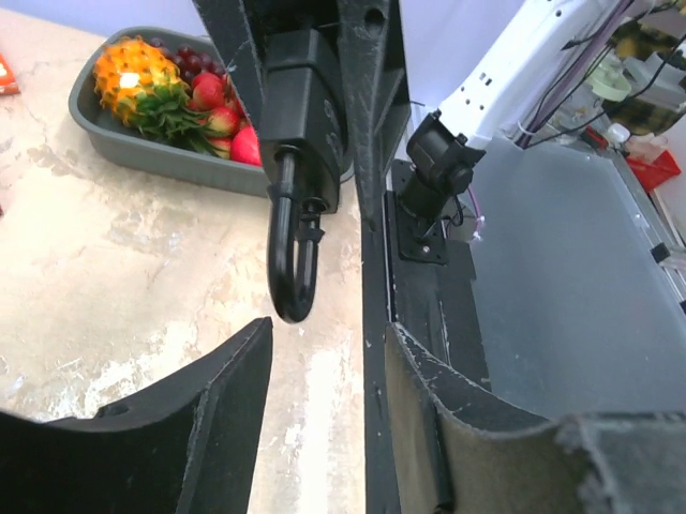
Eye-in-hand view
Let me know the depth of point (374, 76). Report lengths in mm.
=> 161 mm
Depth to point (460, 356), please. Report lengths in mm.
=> 492 mm
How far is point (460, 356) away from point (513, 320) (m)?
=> 0.110 m
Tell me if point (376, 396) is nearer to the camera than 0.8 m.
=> Yes
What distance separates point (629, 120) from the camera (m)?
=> 1.325 m
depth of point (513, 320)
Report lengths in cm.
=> 55.1 cm
